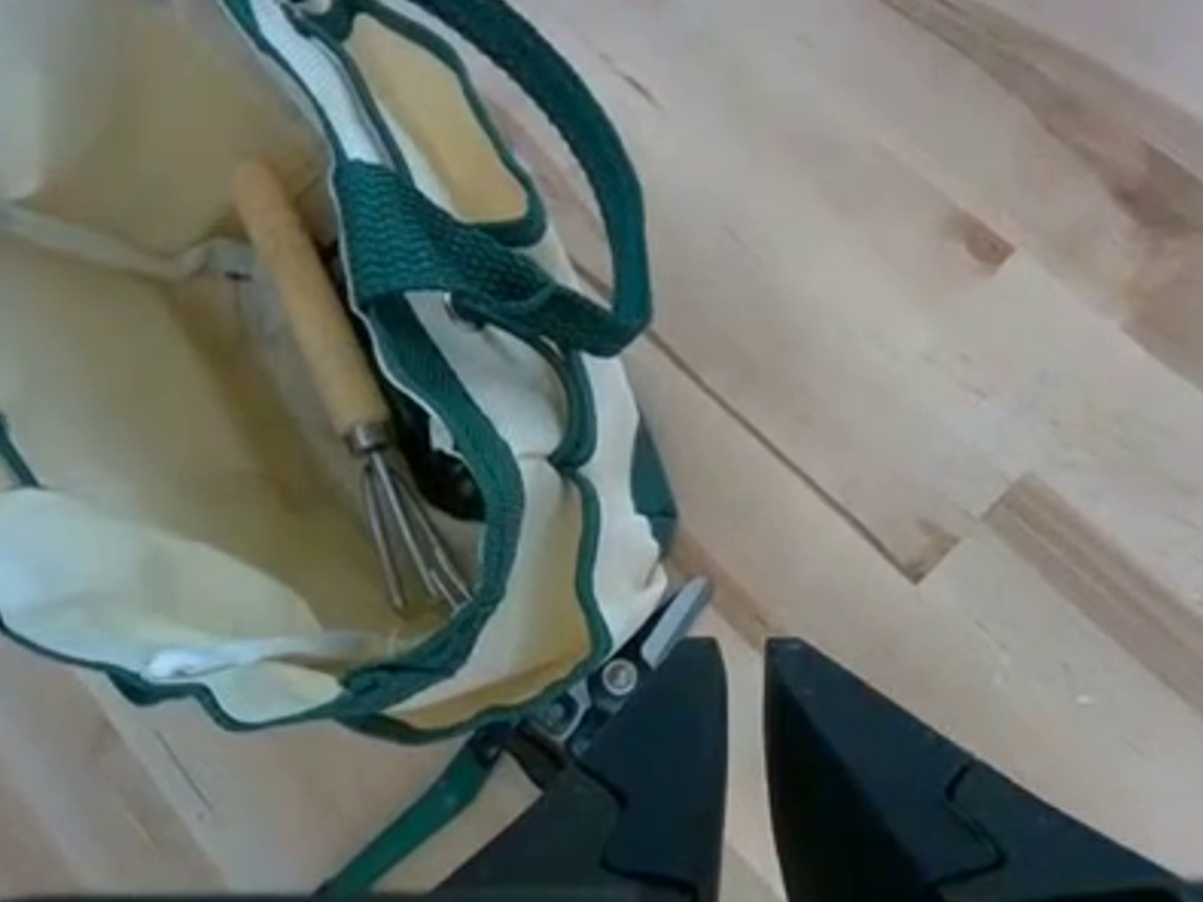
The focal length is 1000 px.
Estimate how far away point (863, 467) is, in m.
0.282
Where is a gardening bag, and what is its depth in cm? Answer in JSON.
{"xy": [50, 425], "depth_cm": 23.3}
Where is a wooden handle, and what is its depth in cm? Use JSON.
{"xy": [287, 254], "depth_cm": 29.6}
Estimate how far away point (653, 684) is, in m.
0.092
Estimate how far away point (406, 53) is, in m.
0.202
